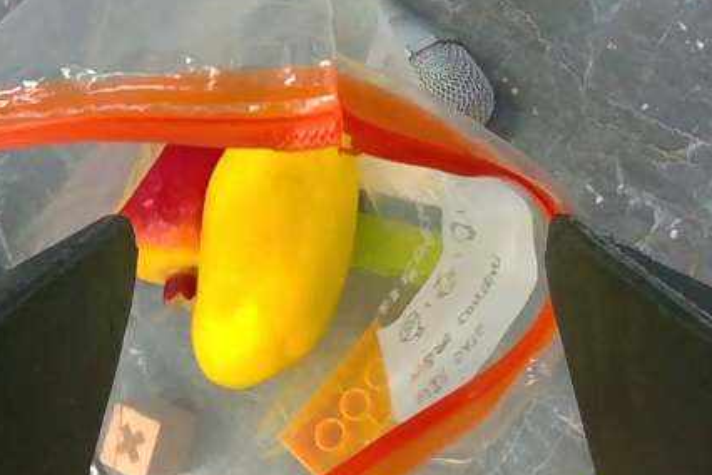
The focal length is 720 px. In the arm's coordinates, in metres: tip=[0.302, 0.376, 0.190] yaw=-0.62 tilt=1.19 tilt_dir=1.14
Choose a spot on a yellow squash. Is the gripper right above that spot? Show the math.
Yellow squash: at (279, 203)
Spot straight below the gripper: (523, 283)
Offset right in the image ≈ -0.072 m
Offset up in the image ≈ 0.026 m
Image right, in the arm's axes = (cos(yaw), sin(yaw)) = (cos(-0.62), sin(-0.62)) = (0.814, -0.581)
Image up, in the arm's axes = (-sin(yaw), cos(yaw)) = (0.581, 0.814)
Move = offset right × image right + offset up × image up = -0.072 × (0.814, -0.581) + 0.026 × (0.581, 0.814) = (-0.044, 0.063) m
Goal = tip + move = (0.302, 0.376) + (-0.044, 0.063) = (0.258, 0.439) m
Distance to move = √((-0.044)² + 0.063²) = 0.077 m
Lined up (within 0.02 m)? 0.077 ≥ 0.02, so no
